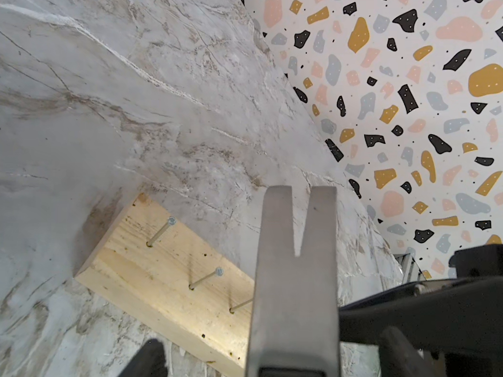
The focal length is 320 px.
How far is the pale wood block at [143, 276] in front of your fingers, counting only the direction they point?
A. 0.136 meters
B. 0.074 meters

A

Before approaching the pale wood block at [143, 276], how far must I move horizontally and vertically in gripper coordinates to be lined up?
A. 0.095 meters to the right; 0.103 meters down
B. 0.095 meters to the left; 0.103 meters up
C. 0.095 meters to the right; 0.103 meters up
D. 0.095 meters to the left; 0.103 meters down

D

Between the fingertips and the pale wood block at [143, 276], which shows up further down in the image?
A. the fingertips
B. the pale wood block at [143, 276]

A

